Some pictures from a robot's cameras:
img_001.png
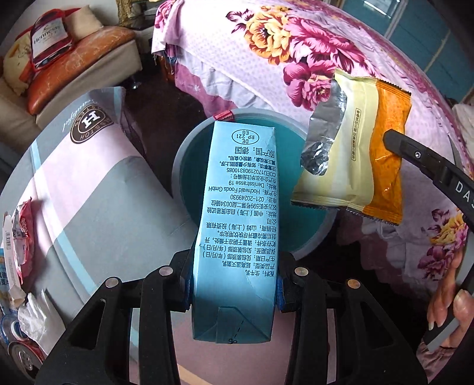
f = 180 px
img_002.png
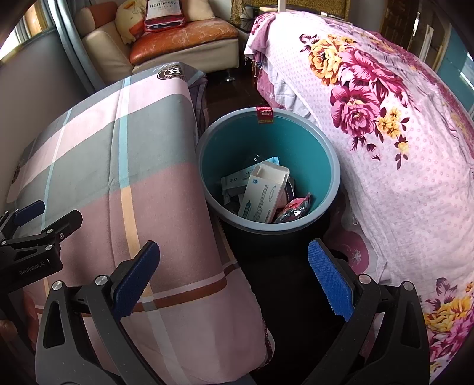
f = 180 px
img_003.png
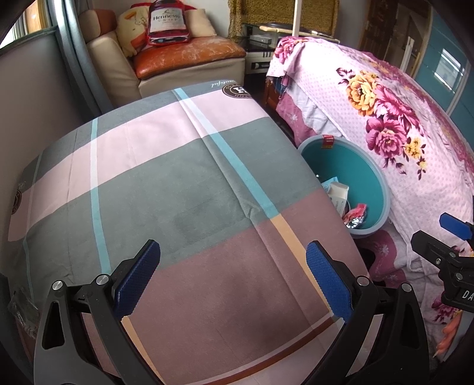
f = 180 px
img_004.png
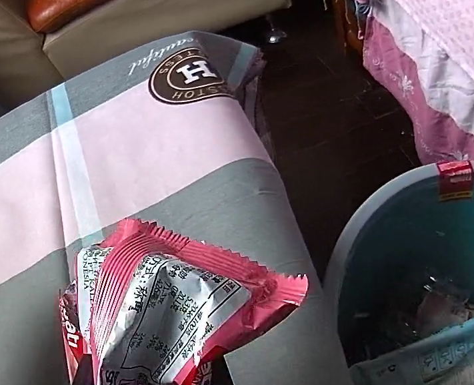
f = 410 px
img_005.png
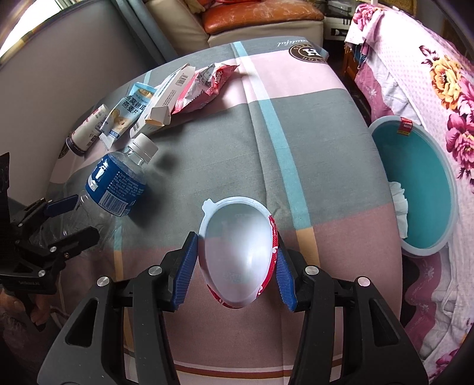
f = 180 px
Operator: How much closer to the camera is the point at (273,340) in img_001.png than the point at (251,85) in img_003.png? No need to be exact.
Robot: 45 inches
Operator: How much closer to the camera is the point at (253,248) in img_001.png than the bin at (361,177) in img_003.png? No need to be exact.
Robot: 11 inches
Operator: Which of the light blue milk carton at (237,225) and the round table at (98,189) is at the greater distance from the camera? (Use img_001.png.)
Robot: the round table
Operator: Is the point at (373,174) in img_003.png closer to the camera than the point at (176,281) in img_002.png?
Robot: no
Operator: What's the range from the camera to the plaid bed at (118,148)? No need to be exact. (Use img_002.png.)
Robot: 9 inches
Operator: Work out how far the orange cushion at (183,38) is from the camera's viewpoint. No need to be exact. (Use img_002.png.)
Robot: 28 inches
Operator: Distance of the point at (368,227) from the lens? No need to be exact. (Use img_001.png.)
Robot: 14 inches
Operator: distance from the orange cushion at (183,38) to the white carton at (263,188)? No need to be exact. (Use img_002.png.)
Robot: 38 inches
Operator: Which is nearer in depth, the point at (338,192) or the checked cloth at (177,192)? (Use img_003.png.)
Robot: the checked cloth at (177,192)
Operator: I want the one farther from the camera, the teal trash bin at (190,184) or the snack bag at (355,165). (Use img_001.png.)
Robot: the teal trash bin
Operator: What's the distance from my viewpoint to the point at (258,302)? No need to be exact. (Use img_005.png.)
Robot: 5 inches
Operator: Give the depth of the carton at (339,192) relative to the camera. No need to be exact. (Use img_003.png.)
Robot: 14 inches
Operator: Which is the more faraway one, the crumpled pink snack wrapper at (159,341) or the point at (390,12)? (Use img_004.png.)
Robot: the point at (390,12)
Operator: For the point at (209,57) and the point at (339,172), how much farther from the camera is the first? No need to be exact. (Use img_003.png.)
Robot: 14 inches
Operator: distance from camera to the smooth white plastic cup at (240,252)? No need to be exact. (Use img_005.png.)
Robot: 4 inches
